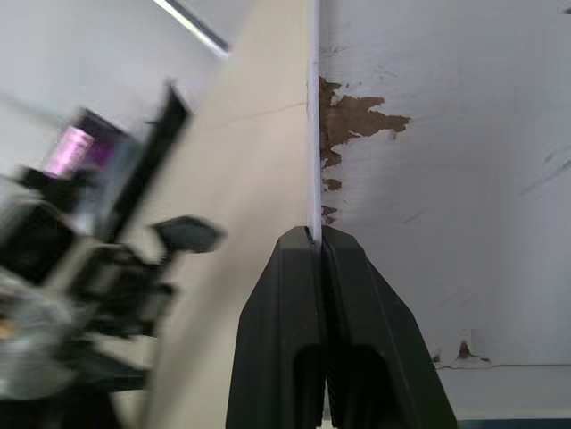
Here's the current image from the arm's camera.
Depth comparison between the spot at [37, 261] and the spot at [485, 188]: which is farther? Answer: The spot at [37, 261]
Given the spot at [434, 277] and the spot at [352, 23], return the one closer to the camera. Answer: The spot at [434, 277]
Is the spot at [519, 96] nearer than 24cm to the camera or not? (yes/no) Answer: Yes
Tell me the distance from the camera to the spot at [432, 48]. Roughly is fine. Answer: Approx. 13cm
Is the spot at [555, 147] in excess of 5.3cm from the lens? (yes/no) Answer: Yes
